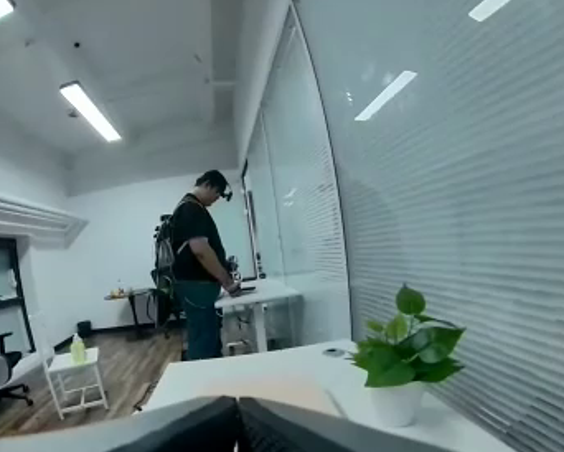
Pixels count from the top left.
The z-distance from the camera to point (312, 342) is 1.53 metres.
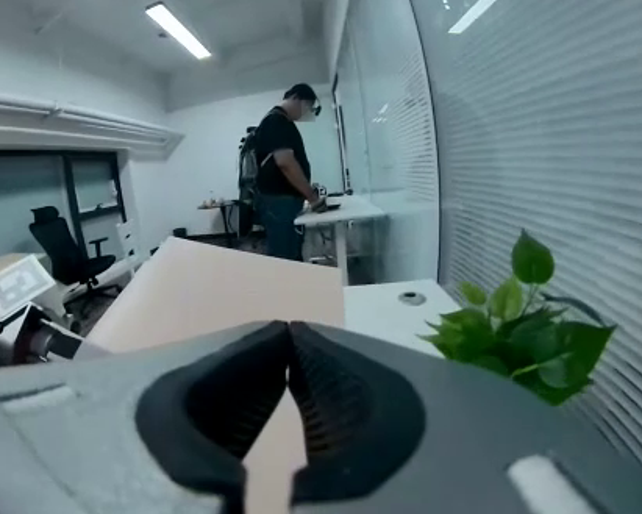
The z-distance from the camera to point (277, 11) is 2.14 metres.
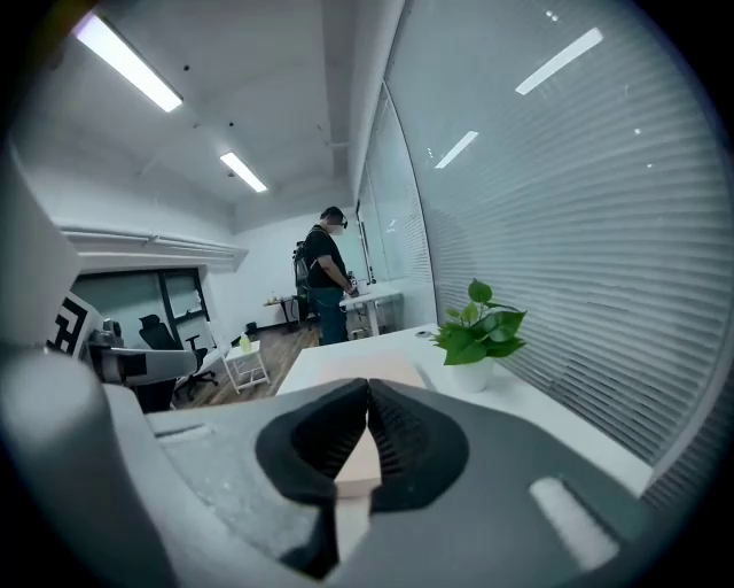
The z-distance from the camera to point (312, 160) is 2.96 metres.
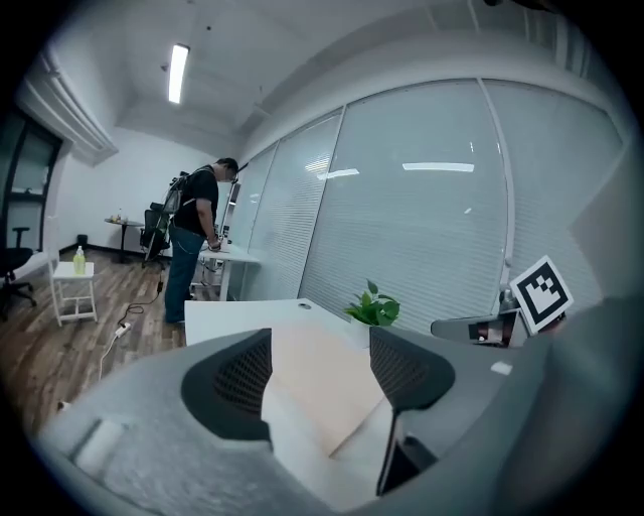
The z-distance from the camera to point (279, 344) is 0.39 metres.
